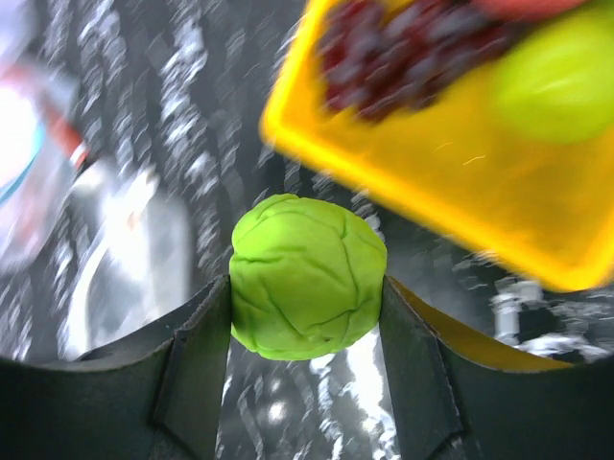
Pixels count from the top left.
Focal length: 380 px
Operator: Could you figure out which of the yellow tray and the green round fruit at x=308, y=261 is farther away?
Robot: the yellow tray
Operator: how wide the green round fruit at x=308, y=261 is?
Robot: 5.5 cm
